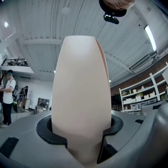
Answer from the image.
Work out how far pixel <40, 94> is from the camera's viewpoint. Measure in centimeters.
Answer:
274.6
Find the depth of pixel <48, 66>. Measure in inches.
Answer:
84.4
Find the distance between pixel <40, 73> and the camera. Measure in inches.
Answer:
100.6
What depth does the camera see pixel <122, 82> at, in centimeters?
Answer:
320.9
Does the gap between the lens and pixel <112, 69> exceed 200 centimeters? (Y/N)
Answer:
Y.
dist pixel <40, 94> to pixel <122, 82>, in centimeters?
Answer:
604.0
